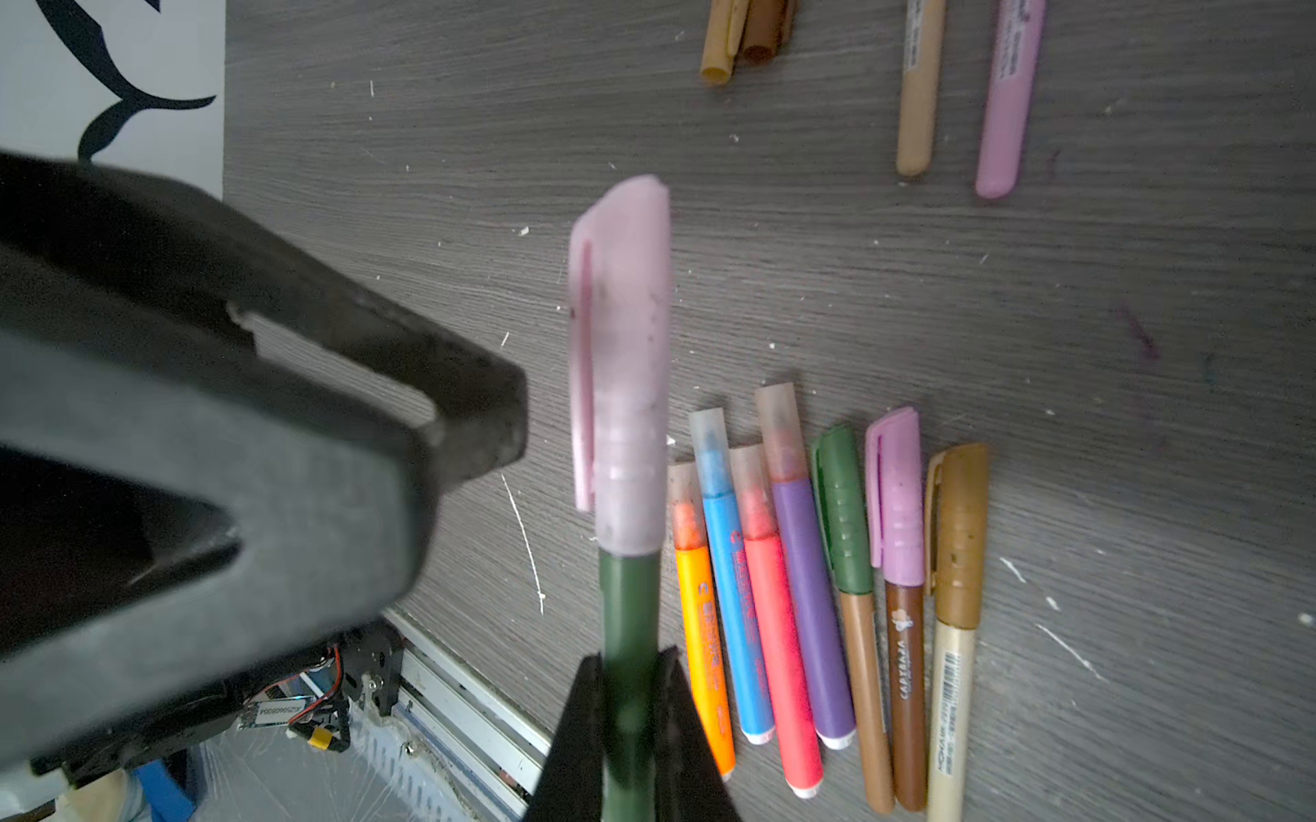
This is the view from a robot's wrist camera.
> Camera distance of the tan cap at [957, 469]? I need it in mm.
151
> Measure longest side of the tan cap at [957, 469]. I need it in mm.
57
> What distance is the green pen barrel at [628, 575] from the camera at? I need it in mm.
81
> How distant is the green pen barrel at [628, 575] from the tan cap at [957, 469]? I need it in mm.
129
